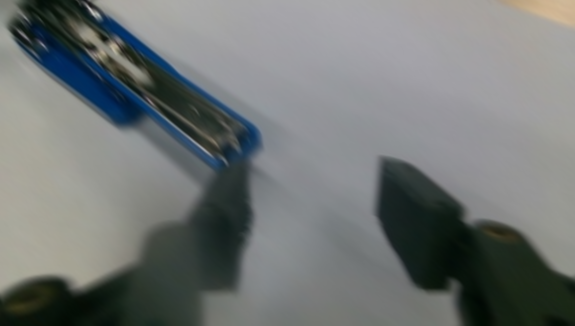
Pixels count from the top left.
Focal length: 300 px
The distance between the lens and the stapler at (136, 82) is fourteen centimetres.
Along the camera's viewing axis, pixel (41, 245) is fourteen centimetres out.
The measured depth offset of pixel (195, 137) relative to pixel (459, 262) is five centimetres.
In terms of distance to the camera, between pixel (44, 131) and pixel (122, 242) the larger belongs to pixel (44, 131).
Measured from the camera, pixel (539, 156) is fifteen centimetres away.
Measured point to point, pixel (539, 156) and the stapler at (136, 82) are twenty-one centimetres apart.
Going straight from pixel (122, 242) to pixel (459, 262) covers fourteen centimetres.
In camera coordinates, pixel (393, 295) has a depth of twelve centimetres.
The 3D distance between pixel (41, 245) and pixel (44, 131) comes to seven centimetres.
